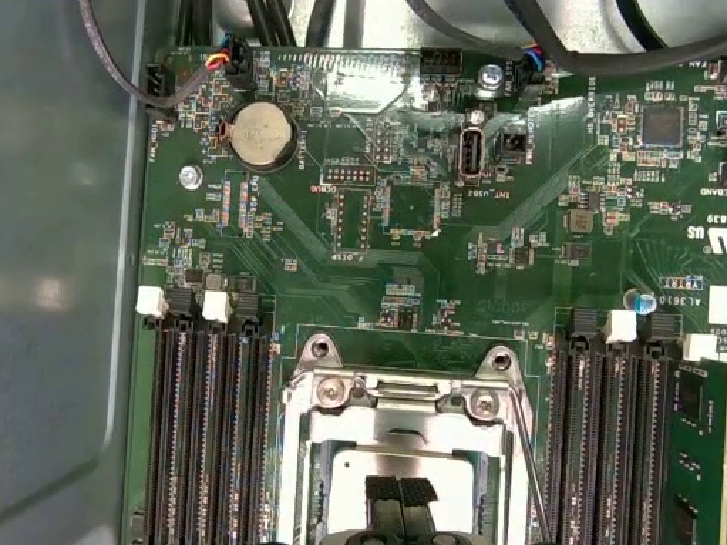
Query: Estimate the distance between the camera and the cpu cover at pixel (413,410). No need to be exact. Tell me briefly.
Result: The cpu cover at pixel (413,410) sits about 7 inches away.
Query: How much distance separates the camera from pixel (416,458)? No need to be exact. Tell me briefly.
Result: It's 7 inches away.
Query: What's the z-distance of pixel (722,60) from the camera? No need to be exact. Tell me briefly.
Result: Pixel (722,60) sits about 7 inches away.
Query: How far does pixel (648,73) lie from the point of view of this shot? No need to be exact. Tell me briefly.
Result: Approximately 7 inches.
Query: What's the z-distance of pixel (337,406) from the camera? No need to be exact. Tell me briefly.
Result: I'd estimate 7 inches.
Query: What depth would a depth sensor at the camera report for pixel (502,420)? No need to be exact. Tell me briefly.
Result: About 7 inches.
